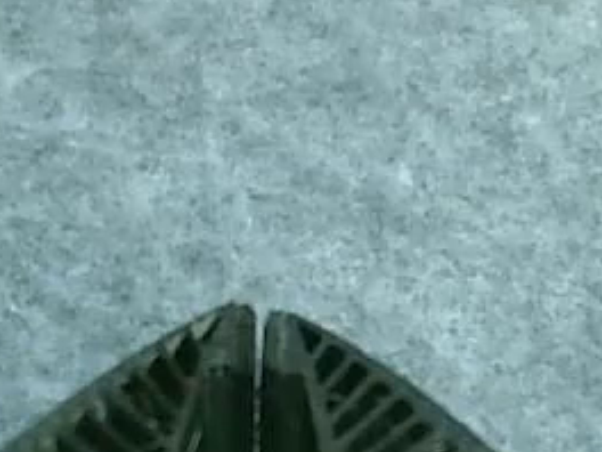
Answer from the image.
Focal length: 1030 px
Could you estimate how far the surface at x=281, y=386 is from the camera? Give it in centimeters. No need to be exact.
Looks like 11cm.
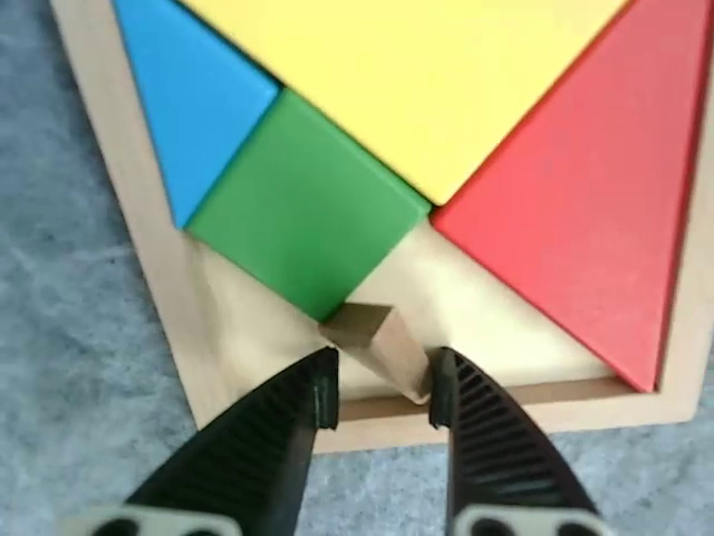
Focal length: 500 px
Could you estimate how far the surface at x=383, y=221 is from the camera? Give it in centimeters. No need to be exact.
Looks like 10cm.
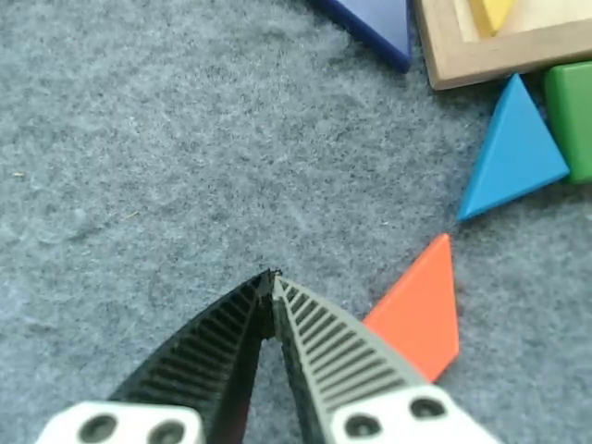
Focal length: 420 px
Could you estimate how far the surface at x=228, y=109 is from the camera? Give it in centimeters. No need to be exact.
Looks like 14cm.
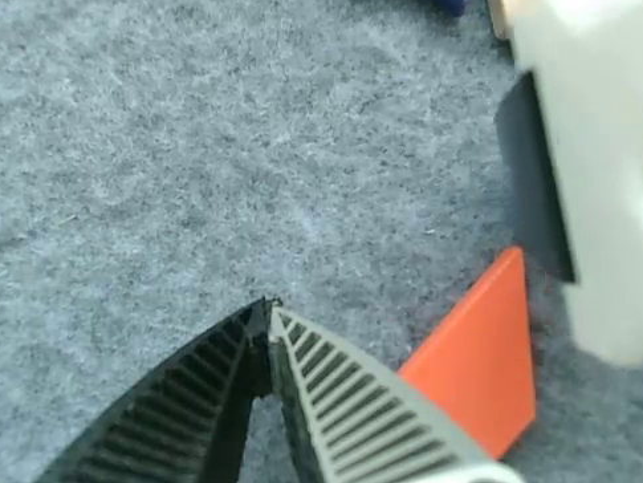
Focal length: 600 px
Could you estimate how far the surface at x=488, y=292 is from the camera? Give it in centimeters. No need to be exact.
Looks like 12cm.
